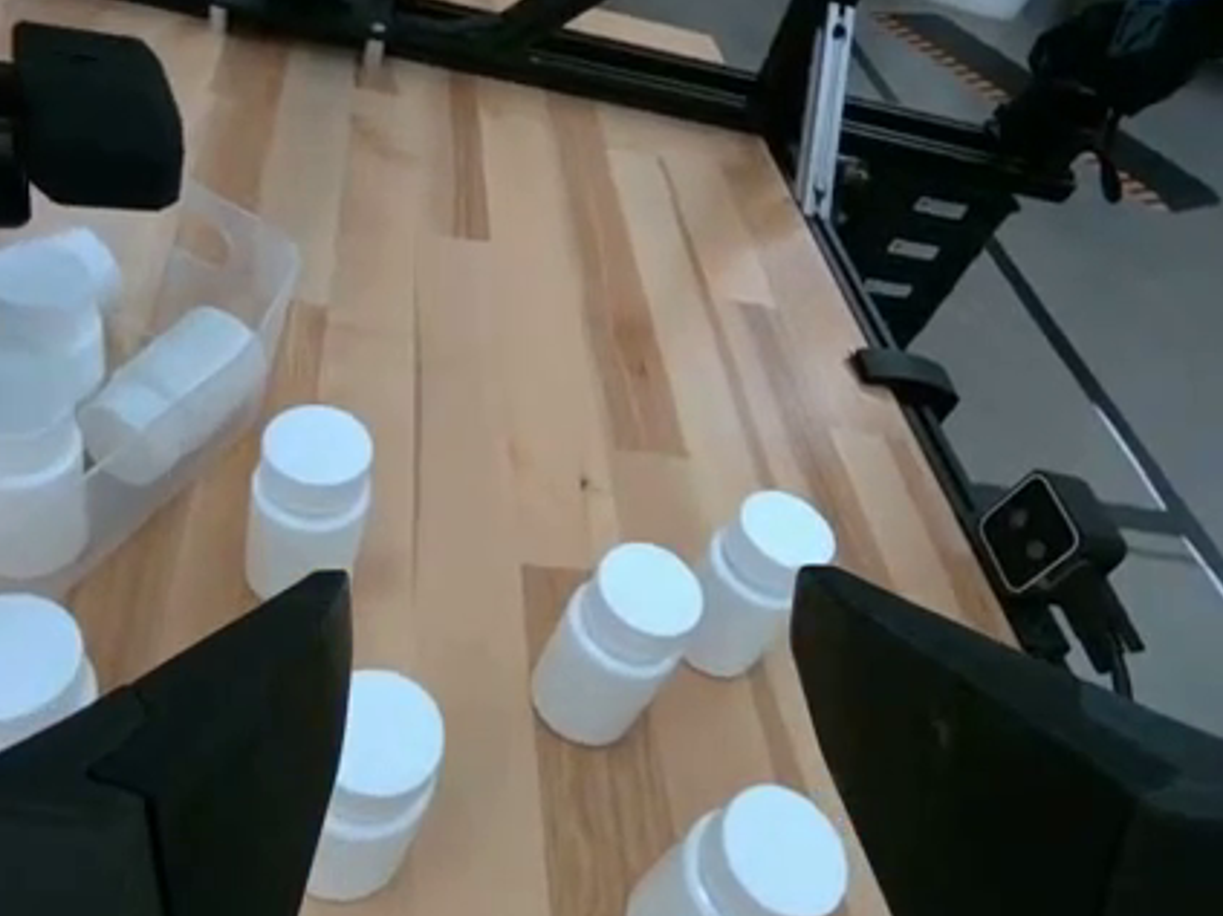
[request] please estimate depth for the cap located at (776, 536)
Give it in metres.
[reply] It's roughly 0.326 m from the lens.
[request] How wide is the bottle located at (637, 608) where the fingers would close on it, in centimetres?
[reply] My estimate is 3.9 cm.
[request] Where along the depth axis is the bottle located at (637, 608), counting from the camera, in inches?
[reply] Its depth is about 11.4 in.
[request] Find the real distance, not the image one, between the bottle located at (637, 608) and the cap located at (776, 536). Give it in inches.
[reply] Best guess: 2.7 in.
